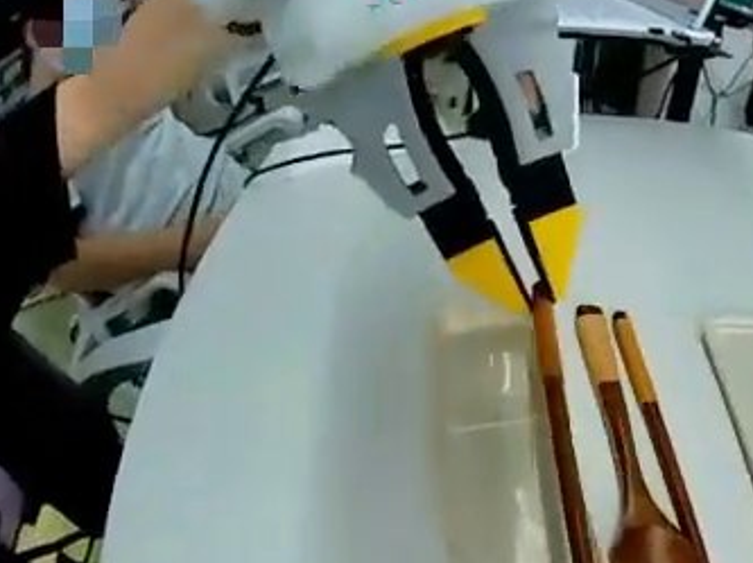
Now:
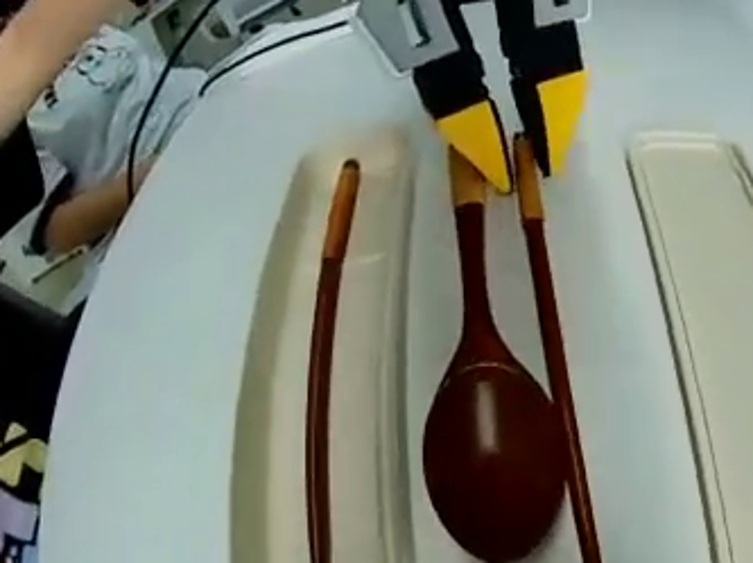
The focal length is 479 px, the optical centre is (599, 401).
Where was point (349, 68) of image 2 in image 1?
hidden
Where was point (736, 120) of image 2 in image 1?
out of view
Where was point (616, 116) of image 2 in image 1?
[685, 296]
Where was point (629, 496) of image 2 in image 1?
out of view
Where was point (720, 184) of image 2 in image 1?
out of view
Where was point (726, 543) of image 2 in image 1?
out of view
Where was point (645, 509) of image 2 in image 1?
out of view
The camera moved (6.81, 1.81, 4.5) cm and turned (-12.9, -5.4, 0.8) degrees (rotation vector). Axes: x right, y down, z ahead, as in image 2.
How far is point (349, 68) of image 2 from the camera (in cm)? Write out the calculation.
Match in image 1: hidden, so can't triangulate
Estimated depth ≈ 24.0 cm
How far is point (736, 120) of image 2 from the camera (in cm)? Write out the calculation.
Match in image 1: out of view, so can't triangulate
Estimated depth ≈ 21.8 cm
